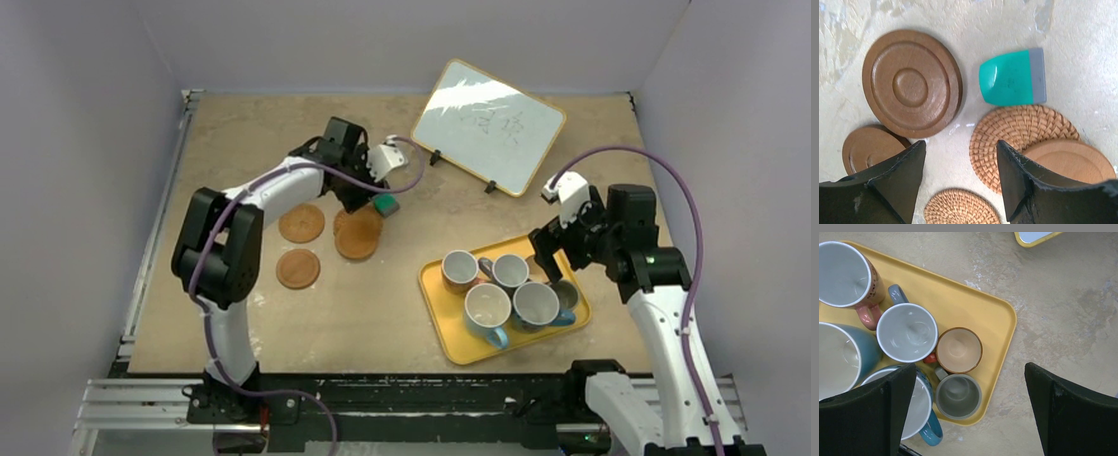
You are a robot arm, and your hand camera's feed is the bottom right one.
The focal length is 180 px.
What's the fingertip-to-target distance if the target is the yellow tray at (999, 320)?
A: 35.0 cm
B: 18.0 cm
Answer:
B
